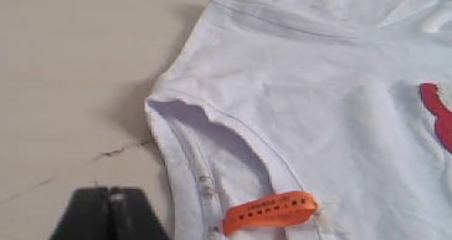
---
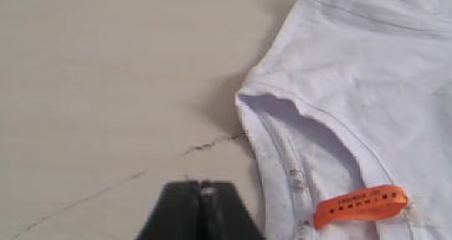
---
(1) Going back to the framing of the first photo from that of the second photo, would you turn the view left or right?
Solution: right
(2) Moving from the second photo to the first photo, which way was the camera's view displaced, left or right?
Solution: right
